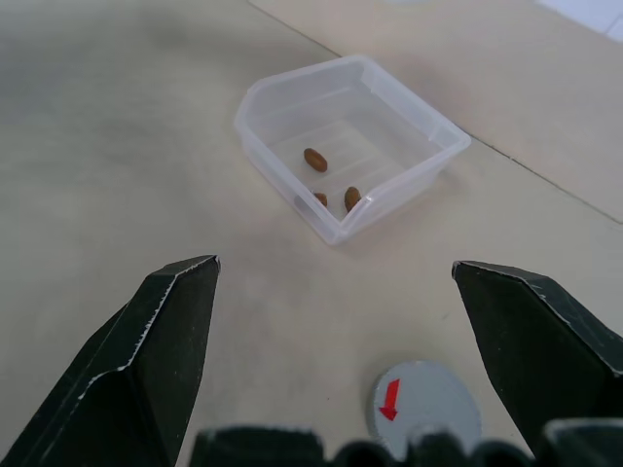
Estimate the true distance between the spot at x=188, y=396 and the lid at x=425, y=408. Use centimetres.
13.0
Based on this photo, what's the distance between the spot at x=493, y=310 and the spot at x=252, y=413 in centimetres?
11.4
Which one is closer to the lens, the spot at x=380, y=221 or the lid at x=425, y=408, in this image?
lid at x=425, y=408
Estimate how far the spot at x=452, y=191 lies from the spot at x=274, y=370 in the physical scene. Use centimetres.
17.7
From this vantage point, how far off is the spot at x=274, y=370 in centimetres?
17.2
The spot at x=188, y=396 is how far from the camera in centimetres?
7.8
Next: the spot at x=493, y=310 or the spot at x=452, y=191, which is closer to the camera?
spot at x=493, y=310
